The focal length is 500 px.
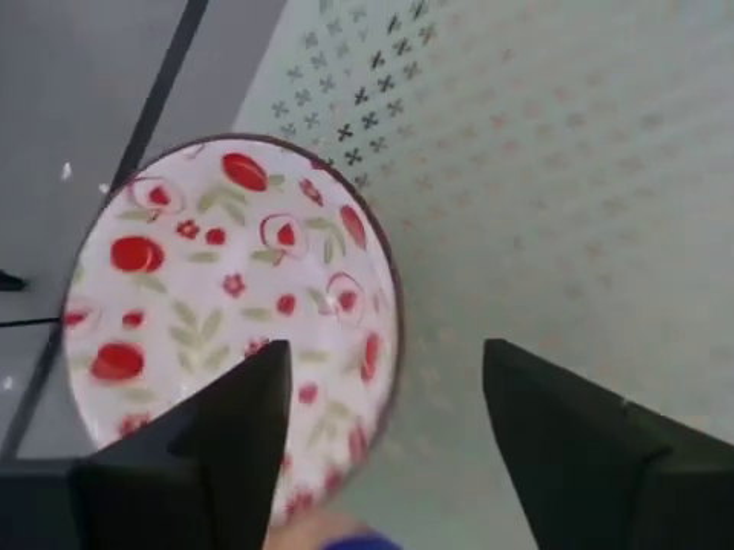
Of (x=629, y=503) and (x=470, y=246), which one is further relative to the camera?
(x=470, y=246)

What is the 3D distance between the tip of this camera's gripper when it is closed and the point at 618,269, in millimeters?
240

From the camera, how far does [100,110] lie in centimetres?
118.4

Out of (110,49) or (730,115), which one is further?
(110,49)

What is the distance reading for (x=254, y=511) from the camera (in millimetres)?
78

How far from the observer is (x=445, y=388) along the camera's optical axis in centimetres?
32.2

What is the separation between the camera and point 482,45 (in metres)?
0.334

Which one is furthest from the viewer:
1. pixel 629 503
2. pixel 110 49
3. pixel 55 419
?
pixel 110 49

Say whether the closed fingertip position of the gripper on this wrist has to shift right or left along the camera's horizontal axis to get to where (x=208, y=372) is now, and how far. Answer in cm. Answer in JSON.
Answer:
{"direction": "left", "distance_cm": 7.8}

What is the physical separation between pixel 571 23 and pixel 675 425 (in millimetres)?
322

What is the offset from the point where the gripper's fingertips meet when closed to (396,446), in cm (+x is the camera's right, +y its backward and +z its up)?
(1.4, -21.8, -9.4)

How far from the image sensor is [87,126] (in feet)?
3.903

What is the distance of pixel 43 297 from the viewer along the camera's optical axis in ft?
3.838

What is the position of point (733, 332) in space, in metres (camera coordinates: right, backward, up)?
(0.203, -0.281, -0.032)

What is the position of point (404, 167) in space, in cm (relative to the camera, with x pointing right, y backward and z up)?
(2.5, -34.3, 7.4)

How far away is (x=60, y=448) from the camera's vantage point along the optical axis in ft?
3.544

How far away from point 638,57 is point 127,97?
3.841 ft

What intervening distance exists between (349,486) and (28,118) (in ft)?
4.496

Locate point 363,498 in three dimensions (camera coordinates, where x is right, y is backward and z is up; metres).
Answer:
(-0.003, -0.331, -0.151)

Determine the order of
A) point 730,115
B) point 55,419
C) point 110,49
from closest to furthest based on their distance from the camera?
1. point 730,115
2. point 55,419
3. point 110,49

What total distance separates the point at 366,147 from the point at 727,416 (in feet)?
0.889

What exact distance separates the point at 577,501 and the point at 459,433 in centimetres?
25.6

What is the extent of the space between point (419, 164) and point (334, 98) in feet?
0.271

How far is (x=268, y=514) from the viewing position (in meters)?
0.086

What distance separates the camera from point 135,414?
0.712ft

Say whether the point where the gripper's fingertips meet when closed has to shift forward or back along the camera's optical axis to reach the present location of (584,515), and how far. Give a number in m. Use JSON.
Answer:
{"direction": "back", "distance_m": 0.039}

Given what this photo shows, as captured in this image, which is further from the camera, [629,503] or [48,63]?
[48,63]
